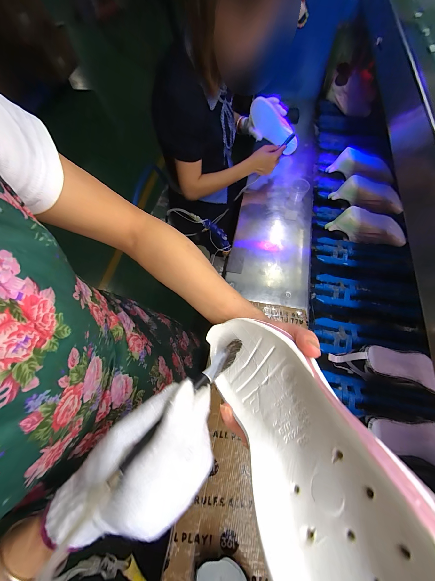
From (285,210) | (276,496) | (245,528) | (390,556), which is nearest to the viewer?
(390,556)

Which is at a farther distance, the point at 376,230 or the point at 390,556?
the point at 376,230

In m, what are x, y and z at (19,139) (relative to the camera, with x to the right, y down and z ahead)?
(-0.155, -0.118, 0.179)

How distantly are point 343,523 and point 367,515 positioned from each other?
0.54 inches

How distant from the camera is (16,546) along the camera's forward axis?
0.197 metres

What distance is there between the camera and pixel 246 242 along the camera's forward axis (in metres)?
0.713

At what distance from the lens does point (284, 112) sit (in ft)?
2.505

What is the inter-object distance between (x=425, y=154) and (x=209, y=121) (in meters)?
0.632

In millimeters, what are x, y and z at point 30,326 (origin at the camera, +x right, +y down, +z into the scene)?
(-130, 25, 159)

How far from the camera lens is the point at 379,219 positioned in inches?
26.17

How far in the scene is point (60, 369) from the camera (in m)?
0.184

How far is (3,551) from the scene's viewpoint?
19.3cm

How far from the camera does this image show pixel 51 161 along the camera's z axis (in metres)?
0.199

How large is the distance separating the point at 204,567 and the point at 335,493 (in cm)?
41.5

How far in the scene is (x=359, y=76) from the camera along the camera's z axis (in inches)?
32.39

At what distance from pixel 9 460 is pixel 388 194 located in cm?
93.8

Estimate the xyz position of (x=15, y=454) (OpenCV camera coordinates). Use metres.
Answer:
(-0.140, 0.113, 0.159)

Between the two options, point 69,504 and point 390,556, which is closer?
point 390,556

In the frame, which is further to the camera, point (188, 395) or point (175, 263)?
point (175, 263)

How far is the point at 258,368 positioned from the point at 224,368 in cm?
4.7

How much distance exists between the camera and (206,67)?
557 mm

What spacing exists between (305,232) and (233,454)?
0.608 m

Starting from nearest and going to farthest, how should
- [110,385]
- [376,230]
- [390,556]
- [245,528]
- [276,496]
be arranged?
1. [390,556]
2. [276,496]
3. [110,385]
4. [245,528]
5. [376,230]
